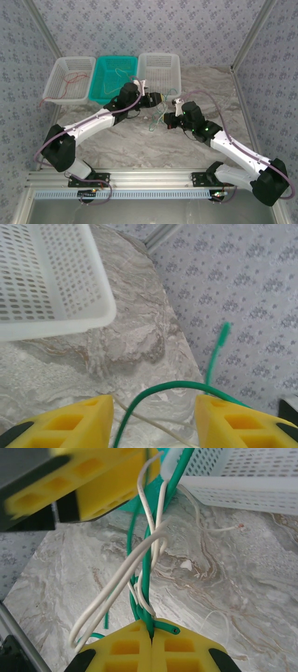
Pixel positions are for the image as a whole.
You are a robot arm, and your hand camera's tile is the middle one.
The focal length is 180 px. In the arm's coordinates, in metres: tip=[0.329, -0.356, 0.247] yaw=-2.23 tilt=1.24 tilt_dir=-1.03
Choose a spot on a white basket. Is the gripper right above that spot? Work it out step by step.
White basket: pixel (60, 324)
Where the gripper would land: (20, 440)
Gap right in the image ≈ -0.029 m (measured in the arm's xy plane; from this camera angle, the point appears right of the landing spot)
Gap up in the image ≈ 0.103 m
Image right, in the arm's axes = (cos(yaw), sin(yaw)) = (cos(-2.23), sin(-2.23)) = (-0.612, -0.790)
Image up, in the arm's axes = (-sin(yaw), cos(yaw)) = (0.790, -0.612)
Move = gap right × image right + gap up × image up = -0.029 × (-0.612, -0.790) + 0.103 × (0.790, -0.612) = (0.099, -0.040) m
Goal = tip + move = (0.329, -0.356) + (0.099, -0.040) = (0.428, -0.396) m
Length of the move = √(0.099² + (-0.040)²) = 0.107 m
Lined up (within 0.02 m)? 0.107 ≥ 0.02, so no
